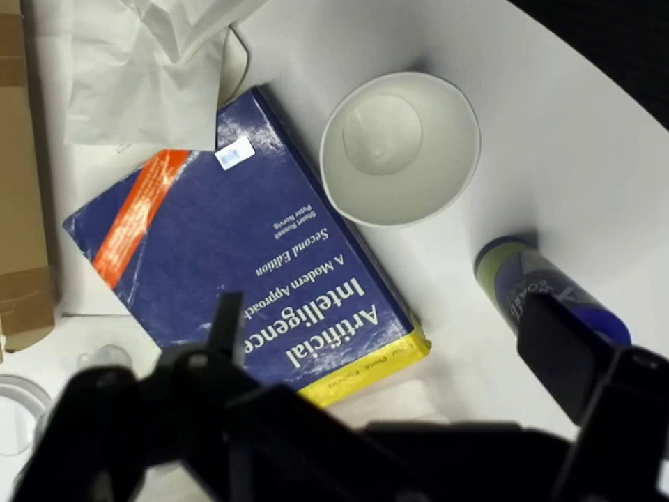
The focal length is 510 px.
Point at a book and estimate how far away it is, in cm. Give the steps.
Pixel: (225, 230)
Opposite edges: (159, 152), (330, 405)
Span in pixels = √((330 - 159)² + (405 - 152)²) = 305 px
True span ≈ 24.1 cm
Depth = focal length × true span / span in pixels = 510 × 24.1 / 305 = 40.3 cm
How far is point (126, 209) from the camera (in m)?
0.383
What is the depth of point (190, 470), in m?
0.115
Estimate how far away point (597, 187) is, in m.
0.395
